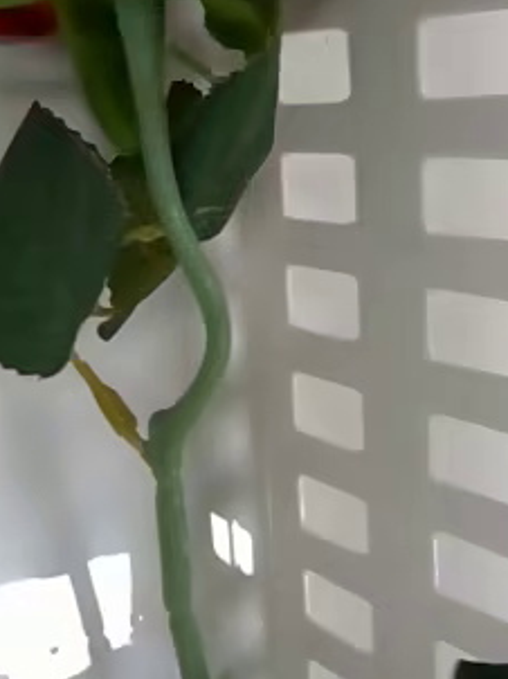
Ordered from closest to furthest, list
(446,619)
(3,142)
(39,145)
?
(39,145), (3,142), (446,619)

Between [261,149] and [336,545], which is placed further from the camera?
[336,545]

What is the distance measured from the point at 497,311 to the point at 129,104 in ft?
0.250

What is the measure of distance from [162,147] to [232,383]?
0.271 ft

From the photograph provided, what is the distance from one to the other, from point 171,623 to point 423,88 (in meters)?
0.131

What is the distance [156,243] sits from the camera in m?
0.158

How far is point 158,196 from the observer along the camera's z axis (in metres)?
0.145

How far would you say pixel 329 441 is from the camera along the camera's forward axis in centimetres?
20.6

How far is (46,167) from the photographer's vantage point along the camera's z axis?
0.462 feet

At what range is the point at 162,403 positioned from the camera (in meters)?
0.202

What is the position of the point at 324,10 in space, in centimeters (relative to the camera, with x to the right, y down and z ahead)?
(1.4, -6.7, 17.5)

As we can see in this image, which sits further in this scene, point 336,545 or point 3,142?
point 336,545

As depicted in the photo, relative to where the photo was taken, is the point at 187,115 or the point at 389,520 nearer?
the point at 187,115

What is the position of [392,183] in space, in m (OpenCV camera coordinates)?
(0.027, -0.031, 0.174)

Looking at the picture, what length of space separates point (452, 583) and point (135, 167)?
10.8 cm

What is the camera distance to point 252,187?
0.202m

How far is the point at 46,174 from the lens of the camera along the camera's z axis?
0.461 ft

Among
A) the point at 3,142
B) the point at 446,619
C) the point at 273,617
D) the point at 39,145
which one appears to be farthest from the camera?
the point at 273,617

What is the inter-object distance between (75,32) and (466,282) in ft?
0.276

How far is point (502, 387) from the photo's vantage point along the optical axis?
6.60 inches

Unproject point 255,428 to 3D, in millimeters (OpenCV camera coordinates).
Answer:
(0, 21, 218)

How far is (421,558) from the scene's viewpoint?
0.636 feet
